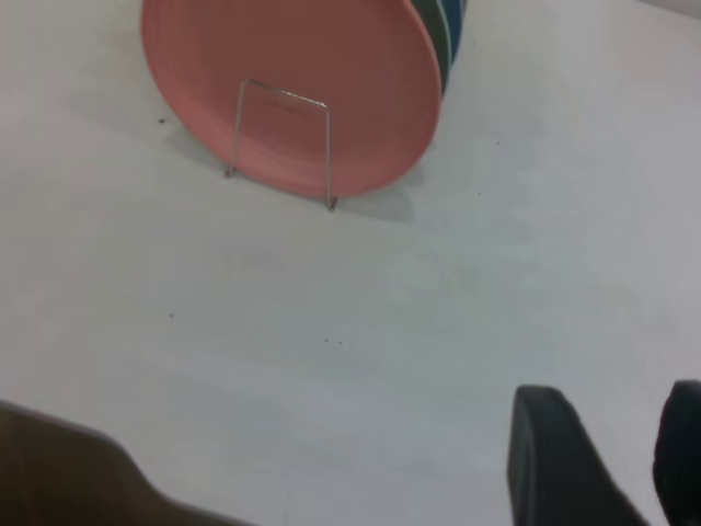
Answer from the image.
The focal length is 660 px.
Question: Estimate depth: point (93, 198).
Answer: ~19.1 inches

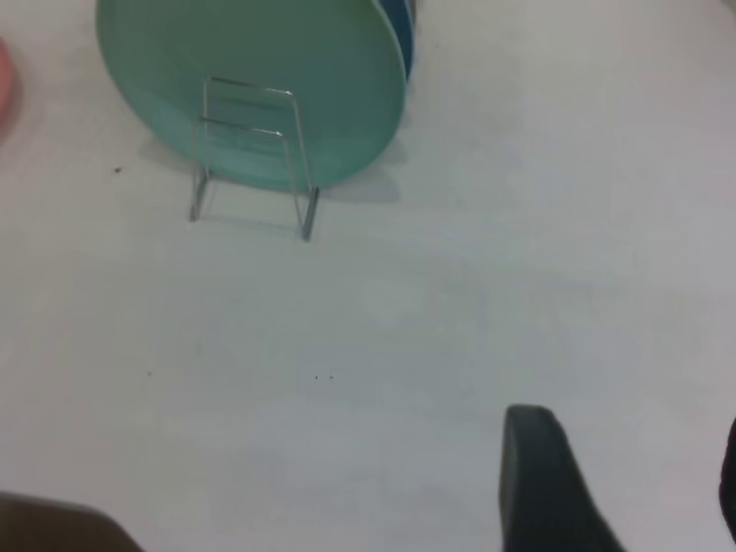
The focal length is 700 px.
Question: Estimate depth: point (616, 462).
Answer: ~17.3 inches

